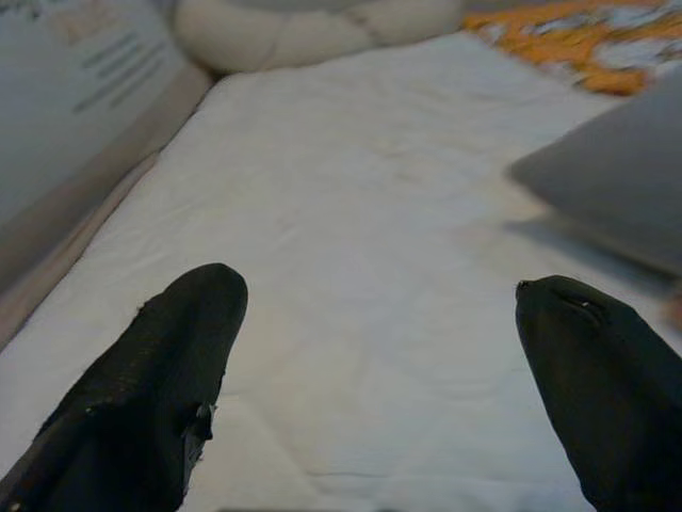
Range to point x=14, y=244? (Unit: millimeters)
Somewhere near 471 mm.
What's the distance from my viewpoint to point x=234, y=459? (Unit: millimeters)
Its depth is about 296 mm.
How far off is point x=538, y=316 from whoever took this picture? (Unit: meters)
Depth: 0.091 m.
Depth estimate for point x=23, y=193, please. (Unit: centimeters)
It's roughly 49.1 cm from the lens.
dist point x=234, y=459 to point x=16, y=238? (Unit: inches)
Approximately 14.8 in.
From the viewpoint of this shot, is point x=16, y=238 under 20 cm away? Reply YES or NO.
NO
